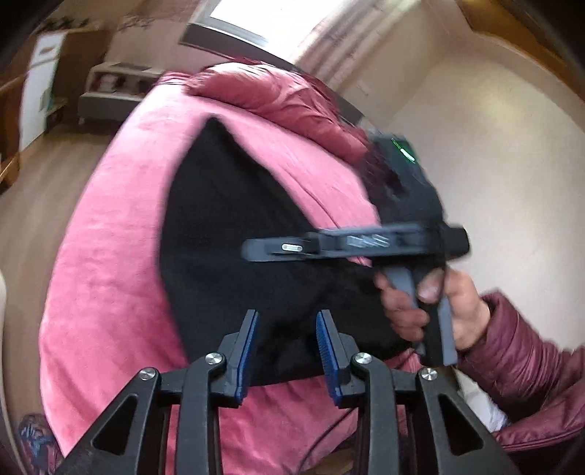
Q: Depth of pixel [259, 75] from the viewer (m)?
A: I'd estimate 0.908 metres.
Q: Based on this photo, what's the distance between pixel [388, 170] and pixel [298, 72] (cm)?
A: Around 193.3 centimetres.
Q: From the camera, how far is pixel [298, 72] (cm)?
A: It's about 141.9 centimetres away.
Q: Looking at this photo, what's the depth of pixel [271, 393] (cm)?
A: About 22.2 centimetres.
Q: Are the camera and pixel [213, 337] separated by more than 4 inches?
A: yep
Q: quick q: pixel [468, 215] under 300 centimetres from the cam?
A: yep
